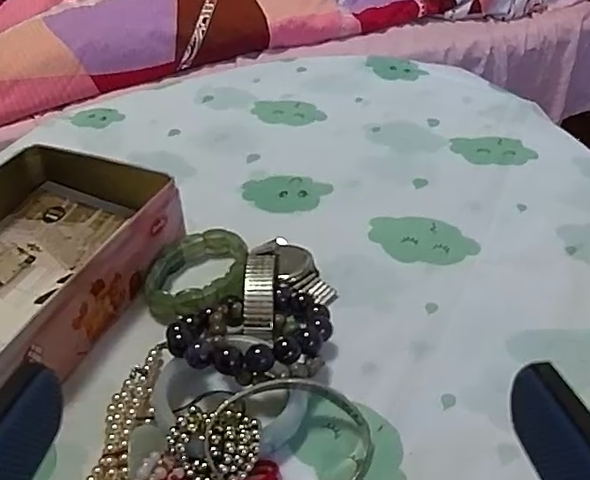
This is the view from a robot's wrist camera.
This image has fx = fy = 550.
Q: Which object has the greater depth, the spot at pixel (34, 82) or the spot at pixel (523, 6)?
A: The spot at pixel (523, 6), I'd say.
Q: How much distance separates the camera from the spot at pixel (76, 293), in mm?
A: Looks like 268 mm.
Q: Identify the one closer to the camera: the spot at pixel (547, 30) or the spot at pixel (369, 377).
A: The spot at pixel (369, 377), it seems.
Q: how far the spot at pixel (547, 30) from the spot at pixel (297, 267)
Measure in mm.
A: About 1148 mm apart.
